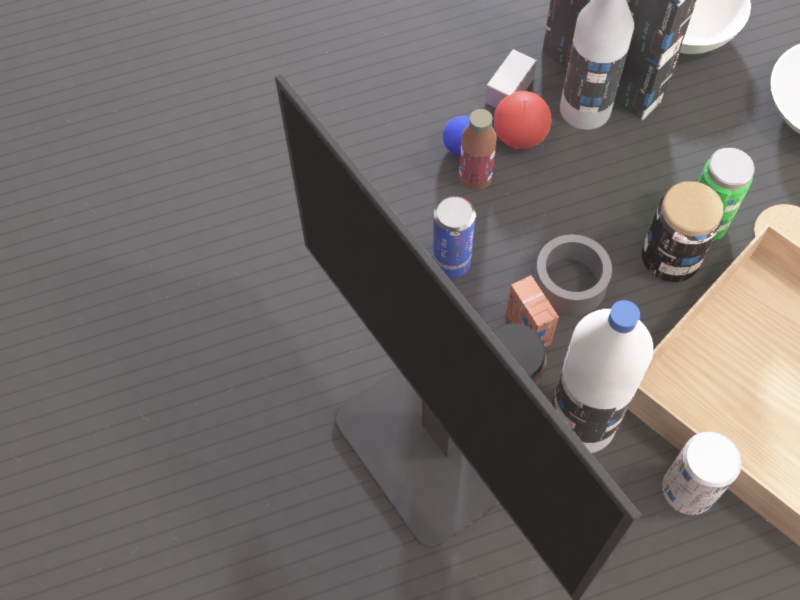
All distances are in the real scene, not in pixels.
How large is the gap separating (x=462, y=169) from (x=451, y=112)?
131mm

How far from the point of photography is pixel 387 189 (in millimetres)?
1526

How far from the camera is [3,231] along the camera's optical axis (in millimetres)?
1501

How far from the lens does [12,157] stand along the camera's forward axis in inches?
61.35

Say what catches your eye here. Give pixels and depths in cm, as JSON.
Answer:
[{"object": "monitor", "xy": [447, 383], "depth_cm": 109.5}, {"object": "box", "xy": [531, 309], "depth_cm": 134.0}]

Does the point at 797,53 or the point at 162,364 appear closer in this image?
the point at 162,364

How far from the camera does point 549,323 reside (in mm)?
1340

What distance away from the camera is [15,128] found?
1.582 meters

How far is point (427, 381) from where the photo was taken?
45.78 inches

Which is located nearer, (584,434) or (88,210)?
(584,434)

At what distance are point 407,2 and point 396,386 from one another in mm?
661

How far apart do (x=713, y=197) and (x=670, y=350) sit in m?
0.208

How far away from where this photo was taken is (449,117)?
1583mm

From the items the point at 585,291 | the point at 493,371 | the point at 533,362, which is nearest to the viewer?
the point at 493,371

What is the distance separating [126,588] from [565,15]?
0.980 metres

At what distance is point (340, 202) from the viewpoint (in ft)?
3.528

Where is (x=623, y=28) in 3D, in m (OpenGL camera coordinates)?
(0.294, 0.357, -1.395)

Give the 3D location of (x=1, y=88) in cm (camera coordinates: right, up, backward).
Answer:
(-60.6, 32.2, -161.6)
